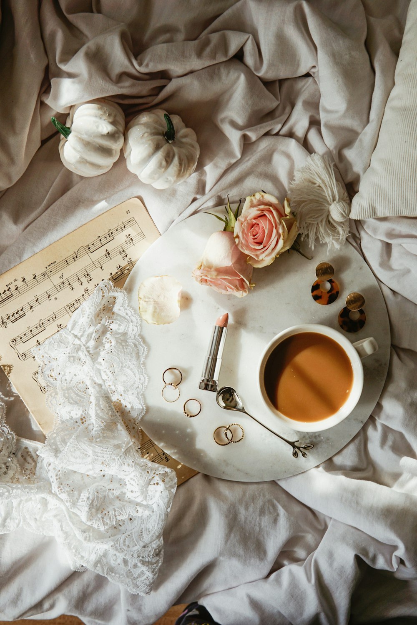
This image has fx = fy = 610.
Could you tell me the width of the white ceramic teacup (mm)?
99 mm.

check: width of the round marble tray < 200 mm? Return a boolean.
False

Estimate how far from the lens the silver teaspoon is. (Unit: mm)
616 mm.

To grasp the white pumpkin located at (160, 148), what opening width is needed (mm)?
83 mm.

